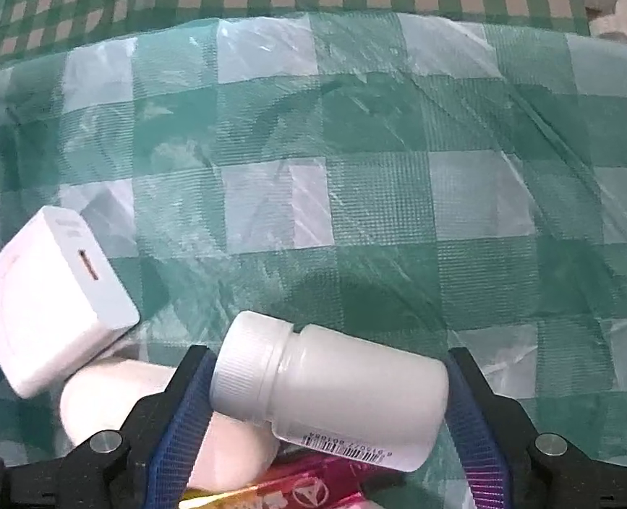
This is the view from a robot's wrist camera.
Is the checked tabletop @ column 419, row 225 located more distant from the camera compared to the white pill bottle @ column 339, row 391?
Yes.
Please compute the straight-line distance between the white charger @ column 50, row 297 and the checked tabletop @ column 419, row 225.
12.2 centimeters.
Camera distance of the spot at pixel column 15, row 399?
15.4 centimeters.
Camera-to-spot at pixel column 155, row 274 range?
15.0 centimeters.
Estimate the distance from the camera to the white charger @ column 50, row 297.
12.4 centimeters.
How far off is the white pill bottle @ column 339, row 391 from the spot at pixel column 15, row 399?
14.7 centimeters.
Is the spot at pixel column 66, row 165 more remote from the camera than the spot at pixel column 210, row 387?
Yes.
